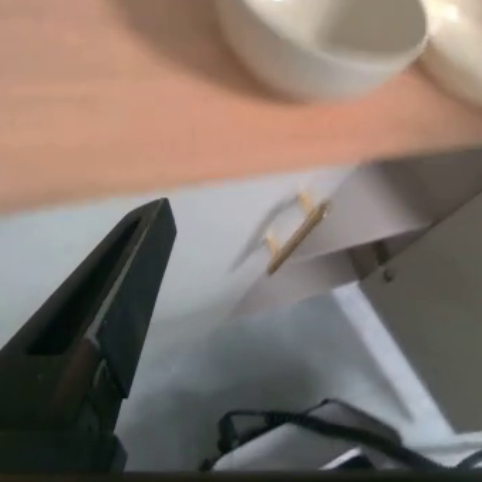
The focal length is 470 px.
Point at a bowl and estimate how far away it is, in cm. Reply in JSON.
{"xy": [324, 27], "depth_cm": 34.5}
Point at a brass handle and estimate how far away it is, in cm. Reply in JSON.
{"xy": [316, 212], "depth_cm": 43.1}
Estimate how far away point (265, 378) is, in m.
1.00
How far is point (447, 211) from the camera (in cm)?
83.1
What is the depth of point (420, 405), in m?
1.14
